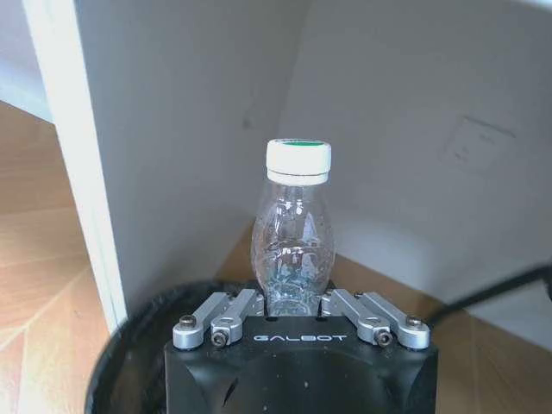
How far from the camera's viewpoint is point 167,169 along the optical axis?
1.181 ft

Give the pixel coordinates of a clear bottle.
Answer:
(293, 237)

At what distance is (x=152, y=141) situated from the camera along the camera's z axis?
1.026ft

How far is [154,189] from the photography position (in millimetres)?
352
